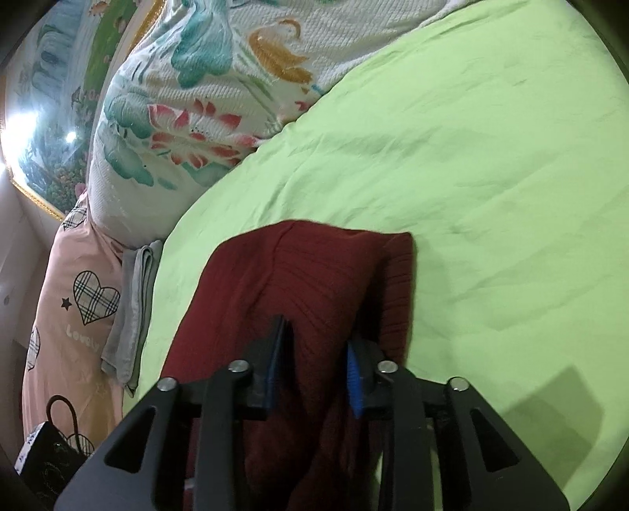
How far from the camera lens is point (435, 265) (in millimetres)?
118

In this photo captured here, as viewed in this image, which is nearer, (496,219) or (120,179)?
(496,219)

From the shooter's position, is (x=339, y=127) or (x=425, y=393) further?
(x=339, y=127)

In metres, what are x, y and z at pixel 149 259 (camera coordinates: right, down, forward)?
(-0.485, 0.010, 0.611)

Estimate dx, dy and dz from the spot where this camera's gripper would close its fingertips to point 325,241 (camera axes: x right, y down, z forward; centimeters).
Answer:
(0.8, -4.5, 0.6)

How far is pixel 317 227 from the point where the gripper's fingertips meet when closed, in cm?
5.6

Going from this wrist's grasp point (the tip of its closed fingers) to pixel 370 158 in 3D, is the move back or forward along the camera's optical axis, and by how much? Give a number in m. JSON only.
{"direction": "forward", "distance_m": 0.057}

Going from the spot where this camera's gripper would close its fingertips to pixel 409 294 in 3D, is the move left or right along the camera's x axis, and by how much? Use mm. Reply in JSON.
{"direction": "right", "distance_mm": 51}

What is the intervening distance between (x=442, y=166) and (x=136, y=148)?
556mm

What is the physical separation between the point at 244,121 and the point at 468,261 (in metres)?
0.404

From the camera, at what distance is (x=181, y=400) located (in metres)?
0.060

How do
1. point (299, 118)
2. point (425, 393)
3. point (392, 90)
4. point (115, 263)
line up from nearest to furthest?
point (425, 393) < point (392, 90) < point (299, 118) < point (115, 263)

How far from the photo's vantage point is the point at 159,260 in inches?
24.84

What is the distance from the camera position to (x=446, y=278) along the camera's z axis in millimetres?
110

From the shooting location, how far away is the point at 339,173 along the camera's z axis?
210 millimetres

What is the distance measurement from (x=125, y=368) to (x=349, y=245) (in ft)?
2.397

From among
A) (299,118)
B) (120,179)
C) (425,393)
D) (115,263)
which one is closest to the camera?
(425,393)

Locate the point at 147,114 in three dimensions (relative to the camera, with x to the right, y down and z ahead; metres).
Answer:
(-0.313, -0.272, 0.323)

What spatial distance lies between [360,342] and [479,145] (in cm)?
14.1

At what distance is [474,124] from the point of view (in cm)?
12.0

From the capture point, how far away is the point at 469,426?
0.044 m

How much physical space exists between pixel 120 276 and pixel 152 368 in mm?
494

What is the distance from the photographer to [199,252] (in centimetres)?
41.1

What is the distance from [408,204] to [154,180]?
1.819 ft

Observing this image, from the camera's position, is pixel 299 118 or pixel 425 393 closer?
pixel 425 393

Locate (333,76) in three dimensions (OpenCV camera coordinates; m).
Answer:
(0.035, -0.272, 0.287)

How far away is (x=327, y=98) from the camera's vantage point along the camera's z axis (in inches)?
11.55
